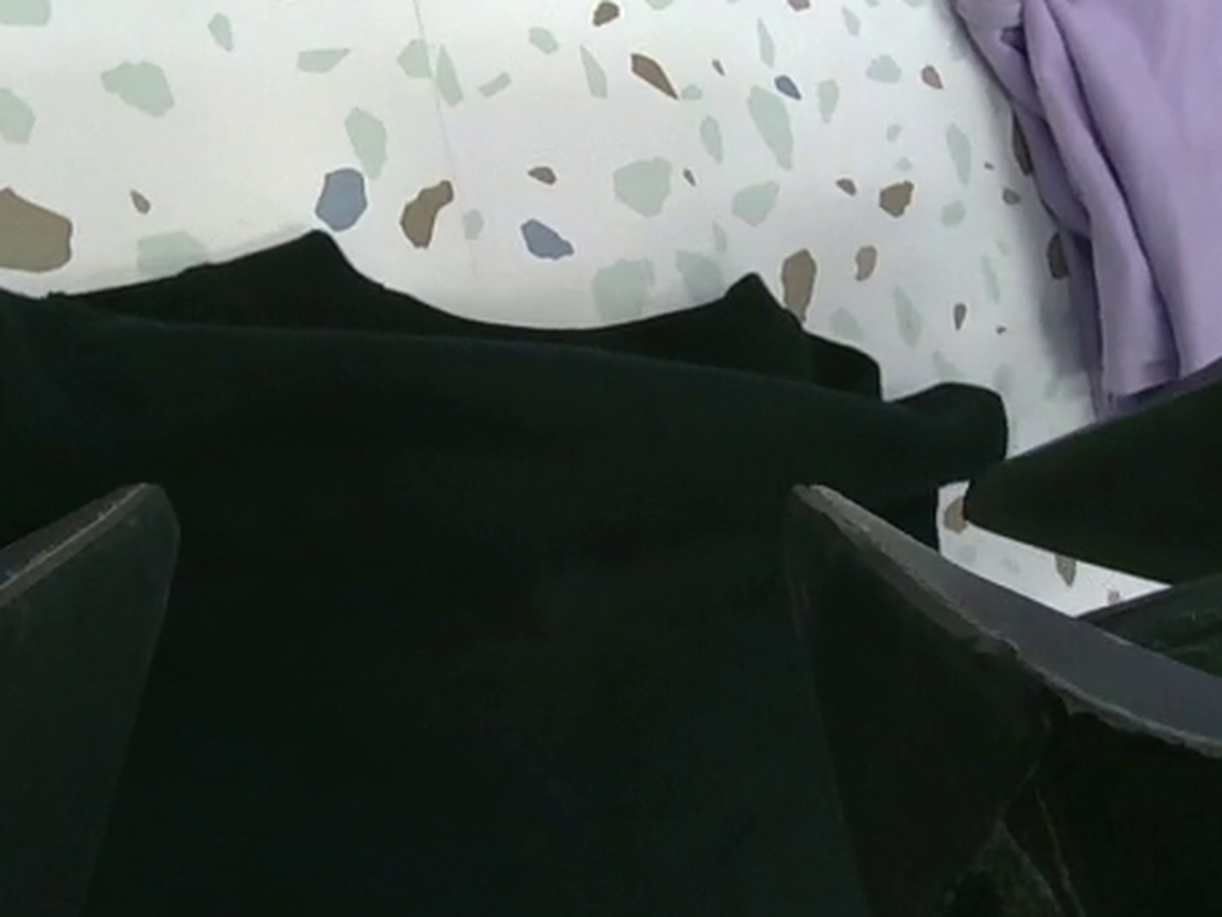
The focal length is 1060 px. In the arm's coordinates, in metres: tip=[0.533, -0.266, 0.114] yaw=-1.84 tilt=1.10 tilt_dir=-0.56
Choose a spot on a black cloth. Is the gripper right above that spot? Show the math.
Black cloth: pixel (481, 710)
Spot straight below the gripper: (292, 514)
Error right in the image ~ 0.048 m
Error up in the image ~ -0.044 m
Image right, in the arm's axes = (cos(yaw), sin(yaw)) = (cos(-1.84), sin(-1.84)) = (-0.266, -0.964)
Image up, in the arm's axes = (-sin(yaw), cos(yaw)) = (0.964, -0.266)
Move = error right * image right + error up * image up = 0.048 * (-0.266, -0.964) + (-0.044) * (0.964, -0.266) = (-0.055, -0.035) m
Target = tip + move = (0.533, -0.266) + (-0.055, -0.035) = (0.478, -0.301) m
Distance to move = sqrt((-0.055)**2 + (-0.035)**2) = 0.065 m
Lined up (within 0.02 m)? 0.065 >= 0.02, so no
